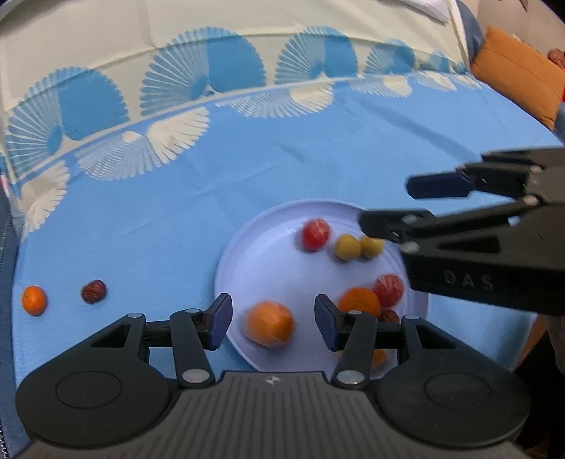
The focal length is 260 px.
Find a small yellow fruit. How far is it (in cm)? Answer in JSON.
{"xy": [348, 246], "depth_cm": 25.5}
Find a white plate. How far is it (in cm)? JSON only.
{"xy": [263, 263], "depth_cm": 26.9}
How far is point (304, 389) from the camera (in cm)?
5.7
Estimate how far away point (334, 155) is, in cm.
38.8
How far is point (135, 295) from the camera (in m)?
0.249
